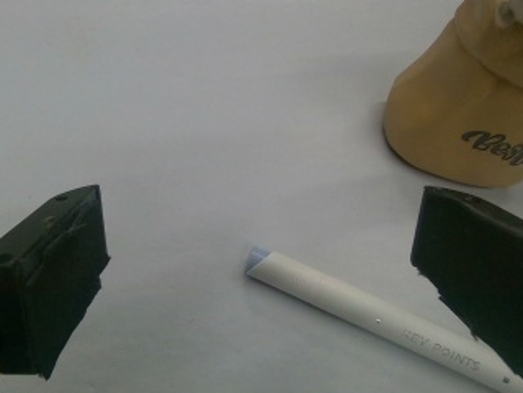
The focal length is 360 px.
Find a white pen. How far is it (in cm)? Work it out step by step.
Position in the image: (317, 289)
Opposite edges: (398, 345), (412, 315)
Size in pixels = sqrt((412 - 398)**2 + (345 - 315)**2) = 33 px
True size ~ 1.2 cm
Distance = focal length * true size / size in pixels = 360 * 1.2 / 33 = 13.1 cm
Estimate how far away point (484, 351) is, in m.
0.132
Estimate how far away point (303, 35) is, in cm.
25.1
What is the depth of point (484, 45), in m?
0.142
